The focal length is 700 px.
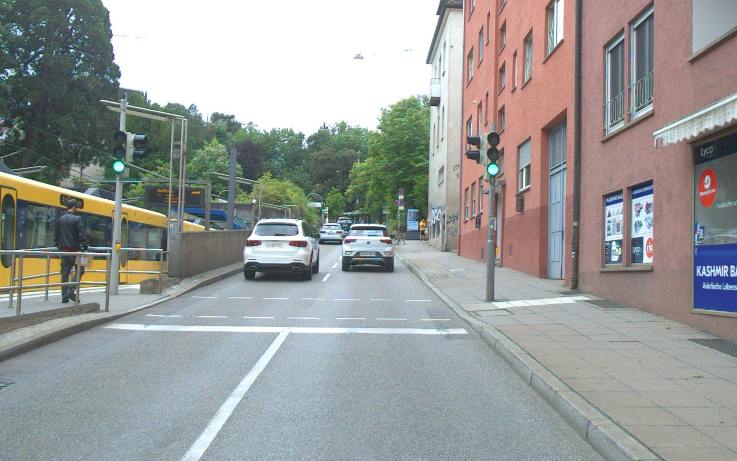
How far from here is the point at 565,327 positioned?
9.49 metres

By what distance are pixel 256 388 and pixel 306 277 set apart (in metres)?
12.3

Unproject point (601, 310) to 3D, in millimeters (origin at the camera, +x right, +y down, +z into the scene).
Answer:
(3712, 1205, 11093)

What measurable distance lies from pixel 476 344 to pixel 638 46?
6.29m

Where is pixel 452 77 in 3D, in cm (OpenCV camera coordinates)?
(462, -801, 3837)

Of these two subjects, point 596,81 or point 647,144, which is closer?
point 647,144

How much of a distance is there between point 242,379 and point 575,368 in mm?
3277

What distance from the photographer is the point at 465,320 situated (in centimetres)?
1141

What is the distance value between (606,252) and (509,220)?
870cm

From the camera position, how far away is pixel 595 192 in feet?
44.8

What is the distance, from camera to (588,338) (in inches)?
338

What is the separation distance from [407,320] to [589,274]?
4.66 metres

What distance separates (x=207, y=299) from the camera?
14.3m

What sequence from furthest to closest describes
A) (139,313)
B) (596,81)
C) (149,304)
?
(596,81) > (149,304) > (139,313)

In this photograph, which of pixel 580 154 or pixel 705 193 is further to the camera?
pixel 580 154

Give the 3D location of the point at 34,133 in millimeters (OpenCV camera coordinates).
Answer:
(-25216, -6939, 53497)

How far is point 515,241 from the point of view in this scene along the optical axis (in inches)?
817

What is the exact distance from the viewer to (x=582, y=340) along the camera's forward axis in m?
8.48

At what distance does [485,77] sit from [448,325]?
1785cm

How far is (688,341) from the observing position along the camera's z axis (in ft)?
27.1

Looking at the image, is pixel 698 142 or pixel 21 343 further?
pixel 698 142

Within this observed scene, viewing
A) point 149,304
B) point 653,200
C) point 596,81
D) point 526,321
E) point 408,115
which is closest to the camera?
point 526,321

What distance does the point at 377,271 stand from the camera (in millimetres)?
23259
